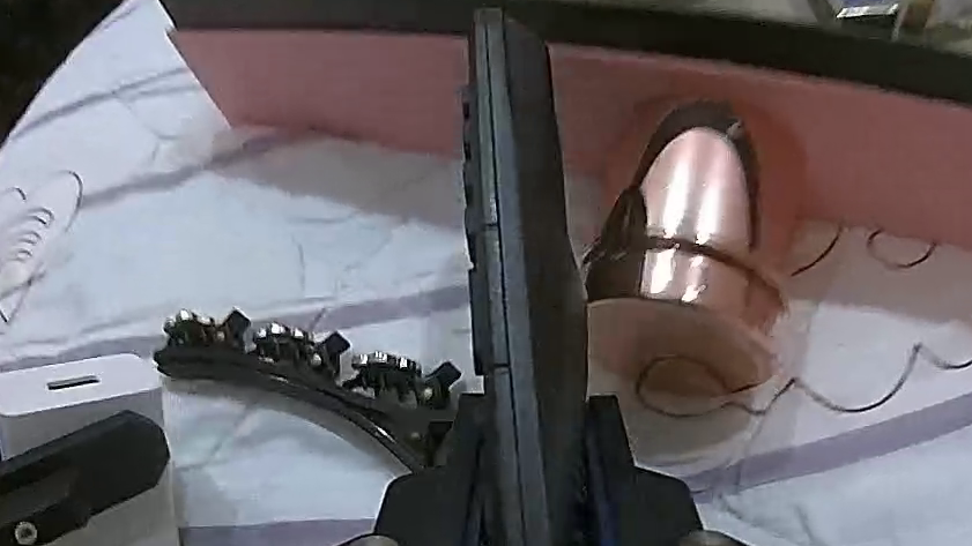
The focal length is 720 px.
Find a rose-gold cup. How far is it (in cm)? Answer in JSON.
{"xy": [691, 259], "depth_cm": 13.6}
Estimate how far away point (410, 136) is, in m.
0.208
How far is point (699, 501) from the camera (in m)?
0.142
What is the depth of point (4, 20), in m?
1.253
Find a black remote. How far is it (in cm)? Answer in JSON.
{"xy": [518, 259], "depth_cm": 10.0}
